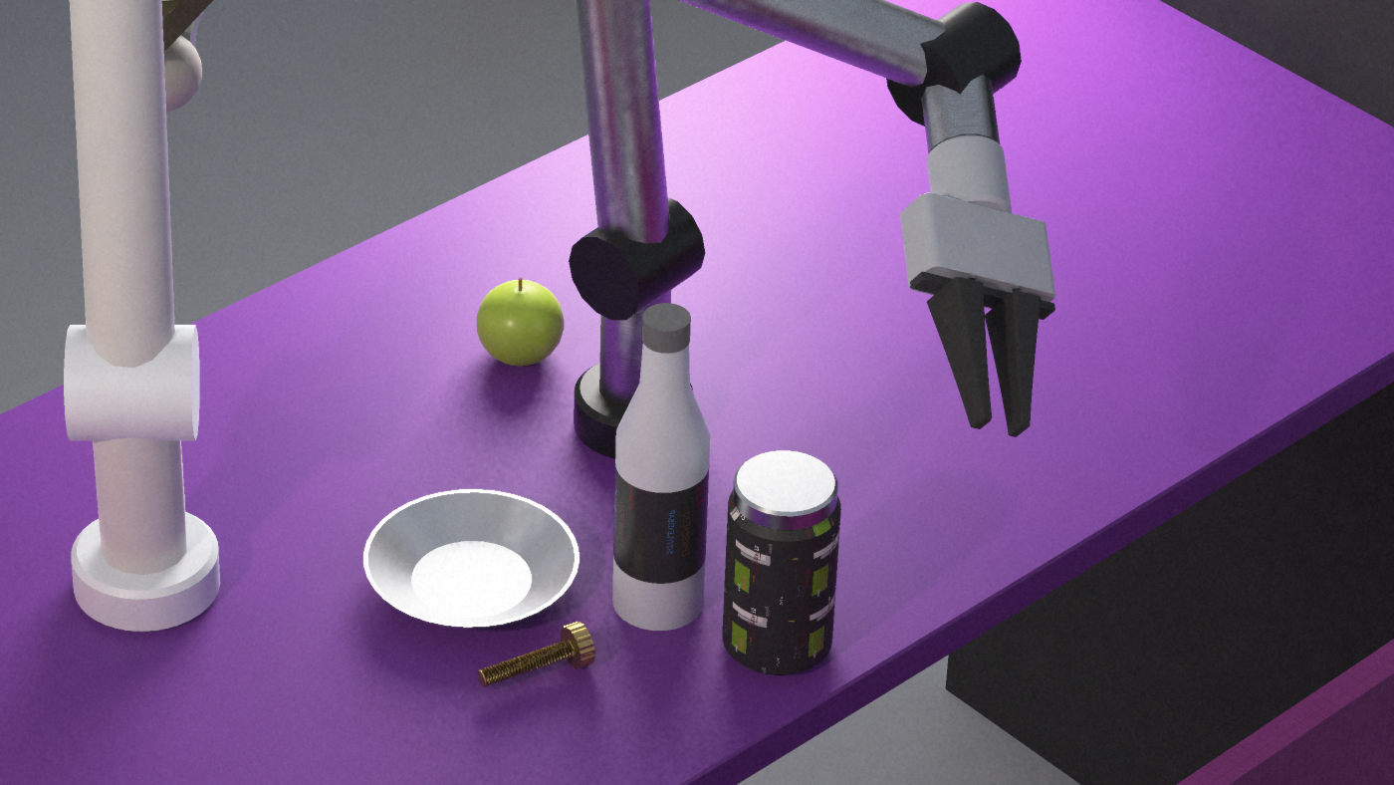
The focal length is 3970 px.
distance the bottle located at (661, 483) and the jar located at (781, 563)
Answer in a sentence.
A straight line from the bottle located at (661, 483) to the jar located at (781, 563) would be 0.09 m long.
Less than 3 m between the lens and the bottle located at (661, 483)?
Yes.
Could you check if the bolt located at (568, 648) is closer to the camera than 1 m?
No.
